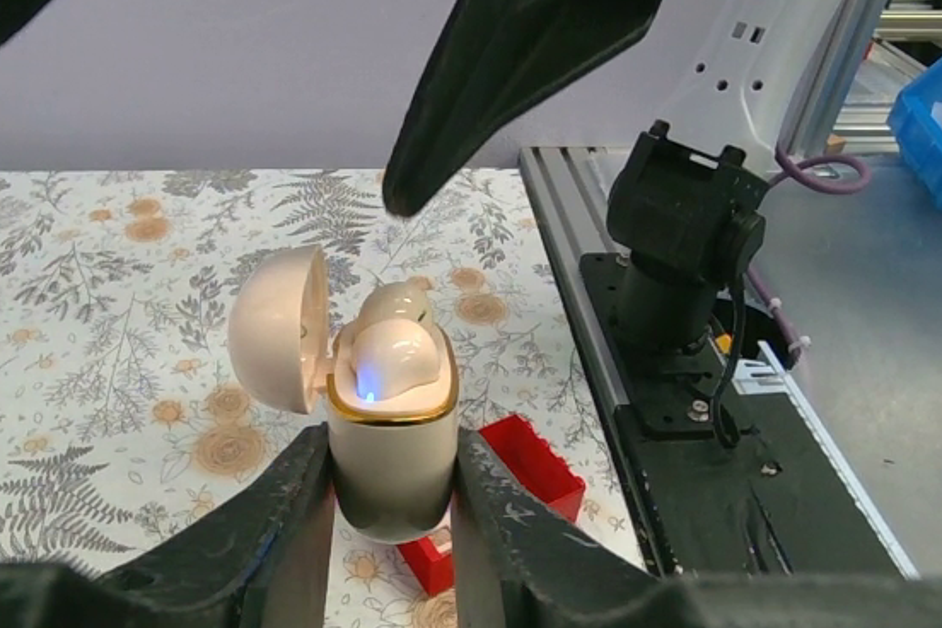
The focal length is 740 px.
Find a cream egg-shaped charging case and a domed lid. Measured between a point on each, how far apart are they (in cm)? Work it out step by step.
Cream egg-shaped charging case: at (384, 376), depth ~ 11.9 cm
Domed lid: at (279, 311), depth ~ 11.8 cm
Gap in the image plane ~ 2.0 cm
Depth gap = 11.9 - 11.8 = 0.1 cm
Total distance = sqrt(gap in the image plane**2 + depth gap**2) = sqrt(2.0**2 + 0.1**2) = 2.0 cm
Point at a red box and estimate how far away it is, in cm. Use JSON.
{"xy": [526, 453], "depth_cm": 42.2}
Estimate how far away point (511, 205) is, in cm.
68.4
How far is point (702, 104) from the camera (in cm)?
41.8
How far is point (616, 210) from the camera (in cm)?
45.8
